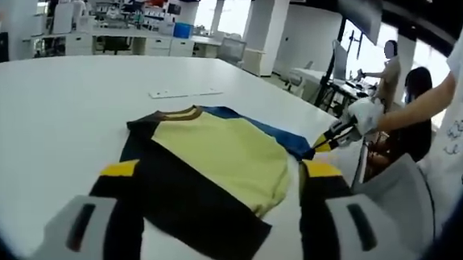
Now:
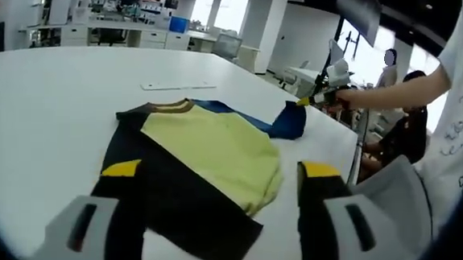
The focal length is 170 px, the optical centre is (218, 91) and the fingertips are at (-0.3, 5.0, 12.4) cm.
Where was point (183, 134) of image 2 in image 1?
[194, 141]
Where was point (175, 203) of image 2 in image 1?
[188, 207]
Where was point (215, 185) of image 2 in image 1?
[225, 189]
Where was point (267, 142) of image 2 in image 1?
[274, 146]
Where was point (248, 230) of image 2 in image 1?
[257, 231]
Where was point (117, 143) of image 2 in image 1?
[128, 153]
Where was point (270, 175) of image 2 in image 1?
[277, 177]
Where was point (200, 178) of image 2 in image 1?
[210, 182]
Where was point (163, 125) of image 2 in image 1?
[174, 133]
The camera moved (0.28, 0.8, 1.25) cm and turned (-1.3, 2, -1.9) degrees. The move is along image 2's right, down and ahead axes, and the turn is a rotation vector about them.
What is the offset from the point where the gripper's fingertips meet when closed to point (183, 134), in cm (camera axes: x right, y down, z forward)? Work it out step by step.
Same point in image 1: (194, 141)
Lens distortion: small
Without the rotation = (194, 141) rotated by (1.3, -2, 1.9) degrees = (187, 136)
Disparity in x = 187 - 183 = 4 px, too small to triangulate
Estimated depth ≈ 34.8 cm
Right of the camera ≈ -7.4 cm
Down from the camera ≈ 9.1 cm
Offset = (right, down, depth) - fingertips = (-7.4, 9.1, 34.8) - (-0.3, 5.0, 12.4) = (-7.1, 4.1, 22.4) cm
Would closing now pinch that exact spot? no
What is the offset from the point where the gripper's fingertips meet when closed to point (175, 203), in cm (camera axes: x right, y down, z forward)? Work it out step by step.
Same point in image 1: (188, 207)
Lens distortion: too large to triangulate
Estimated depth ≈ 18.3 cm
Right of the camera ≈ -5.6 cm
Down from the camera ≈ 14.6 cm
Offset = (right, down, depth) - fingertips = (-5.6, 14.6, 18.3) - (-0.3, 5.0, 12.4) = (-5.3, 9.6, 5.9) cm
Would closing now pinch that exact spot? no
